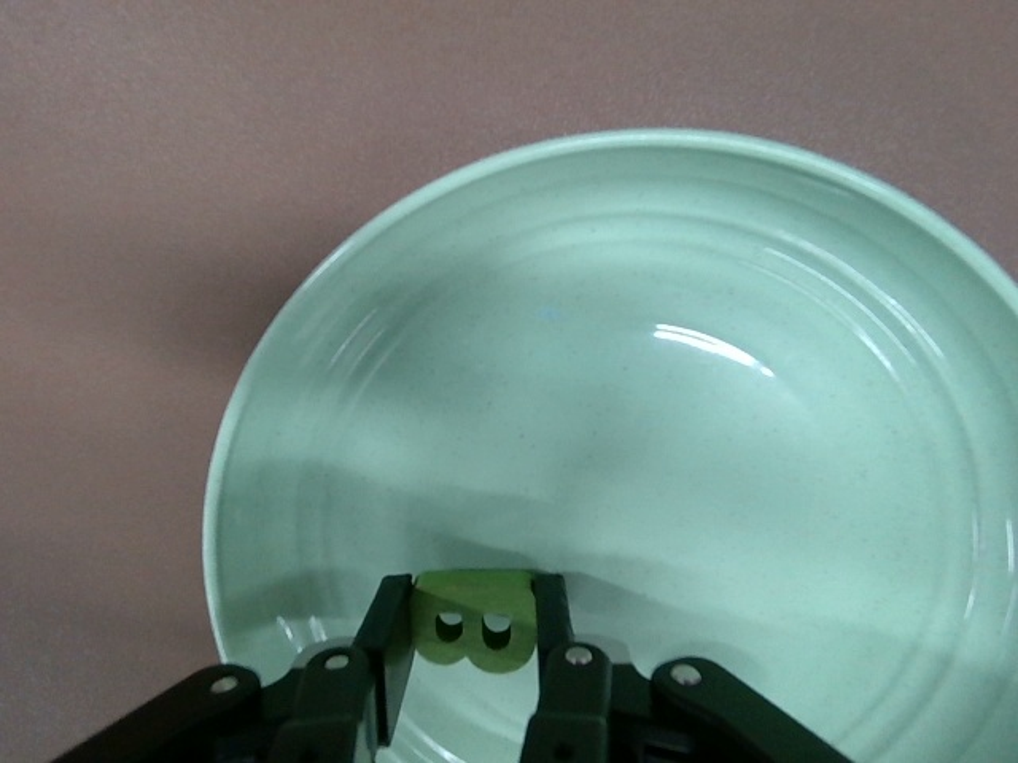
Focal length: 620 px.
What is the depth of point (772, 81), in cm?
13.8
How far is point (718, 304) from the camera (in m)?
0.144
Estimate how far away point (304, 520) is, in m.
0.158
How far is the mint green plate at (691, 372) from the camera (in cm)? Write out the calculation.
Physical size: about 12.4 cm
Opposite edges: (609, 644), (679, 132)
Size in pixels = sqrt((679 - 609)^2 + (644 - 132)^2) = 517 px
Distance from the camera = focal length * physical size / size in pixels = 620 * 12.4 / 517 = 14.9 cm
